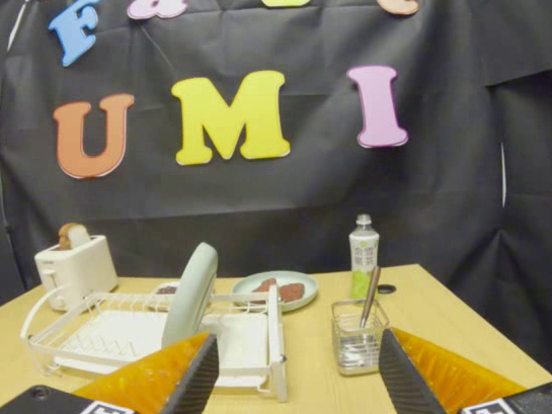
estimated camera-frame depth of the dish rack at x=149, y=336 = 0.51 m.
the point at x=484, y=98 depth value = 0.87 m.
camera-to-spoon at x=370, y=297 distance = 0.44 m.
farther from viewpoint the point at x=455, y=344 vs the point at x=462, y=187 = The point at x=462, y=187.
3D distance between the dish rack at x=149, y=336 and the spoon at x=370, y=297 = 0.39 m.
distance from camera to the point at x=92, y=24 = 0.85 m.
